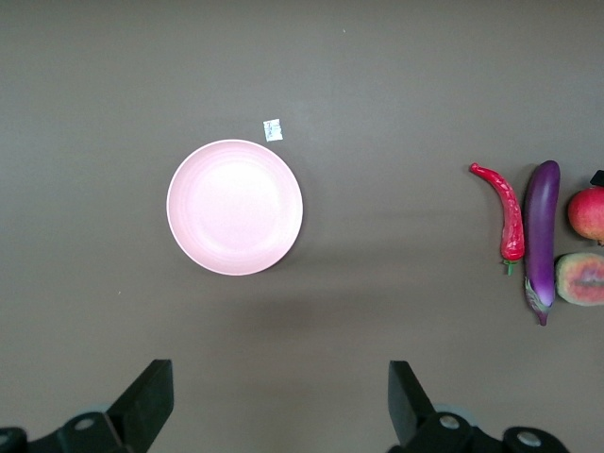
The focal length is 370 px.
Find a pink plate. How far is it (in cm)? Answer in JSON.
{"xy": [233, 203], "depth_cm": 54.5}
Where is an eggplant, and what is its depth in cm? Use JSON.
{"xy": [540, 200], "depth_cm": 51.5}
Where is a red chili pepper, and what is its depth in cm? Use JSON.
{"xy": [512, 236], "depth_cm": 53.2}
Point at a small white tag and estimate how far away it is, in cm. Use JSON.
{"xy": [274, 134], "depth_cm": 53.9}
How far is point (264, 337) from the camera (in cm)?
58.2
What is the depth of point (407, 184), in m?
0.547
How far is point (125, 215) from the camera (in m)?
0.557
